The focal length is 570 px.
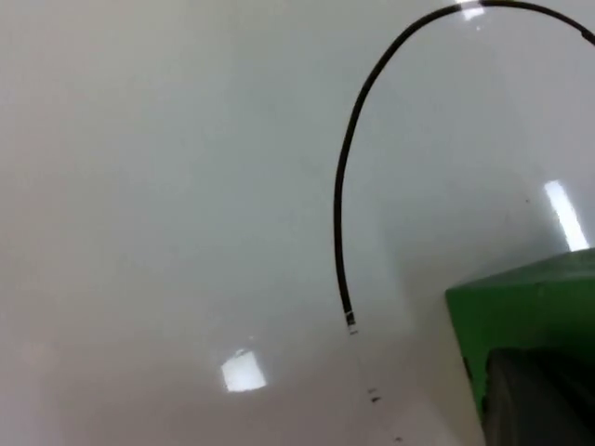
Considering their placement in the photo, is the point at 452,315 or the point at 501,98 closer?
the point at 452,315

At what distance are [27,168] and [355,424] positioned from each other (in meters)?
0.10

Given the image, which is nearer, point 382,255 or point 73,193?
point 73,193

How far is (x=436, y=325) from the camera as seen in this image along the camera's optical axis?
155 mm

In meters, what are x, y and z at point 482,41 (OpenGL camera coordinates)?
(0.057, 0.060, -0.180)

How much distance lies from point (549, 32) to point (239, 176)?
4.78 inches

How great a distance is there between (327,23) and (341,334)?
86 mm

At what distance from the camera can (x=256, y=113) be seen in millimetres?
147

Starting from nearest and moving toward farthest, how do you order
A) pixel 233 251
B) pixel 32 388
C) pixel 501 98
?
pixel 32 388, pixel 233 251, pixel 501 98

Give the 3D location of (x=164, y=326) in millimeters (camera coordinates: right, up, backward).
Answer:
(-31, -21, -130)

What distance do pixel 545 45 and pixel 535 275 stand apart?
95 mm

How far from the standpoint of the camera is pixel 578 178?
0.18 meters

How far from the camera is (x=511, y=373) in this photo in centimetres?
10.5

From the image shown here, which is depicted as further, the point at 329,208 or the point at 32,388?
the point at 329,208

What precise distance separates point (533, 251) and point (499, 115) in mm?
43

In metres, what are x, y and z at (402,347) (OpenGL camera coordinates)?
(0.027, -0.030, -0.150)

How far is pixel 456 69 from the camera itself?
0.571ft

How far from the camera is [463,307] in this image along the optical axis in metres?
0.14

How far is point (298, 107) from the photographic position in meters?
0.15

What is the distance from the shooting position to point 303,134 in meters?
0.15

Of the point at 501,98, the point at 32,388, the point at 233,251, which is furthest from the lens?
the point at 501,98

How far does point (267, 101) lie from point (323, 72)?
19mm

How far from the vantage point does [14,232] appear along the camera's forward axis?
12.2 cm
